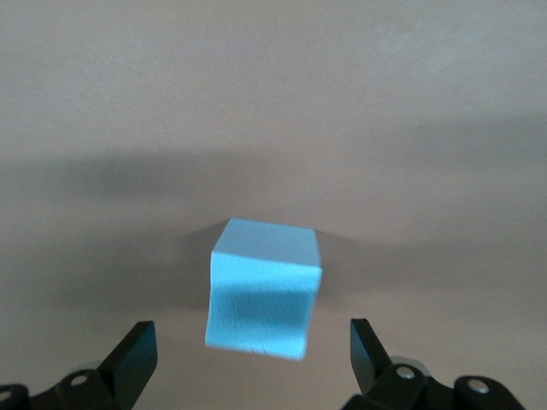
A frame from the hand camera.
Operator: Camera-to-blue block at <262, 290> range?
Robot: about 0.167 m
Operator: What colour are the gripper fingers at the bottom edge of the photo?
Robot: The gripper fingers are black.
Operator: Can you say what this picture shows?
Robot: A single block sits on a plain greyish surface, with the two fingers of a gripper reaching in from the bottom corners.
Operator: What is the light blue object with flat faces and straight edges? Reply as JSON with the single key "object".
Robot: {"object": "block"}
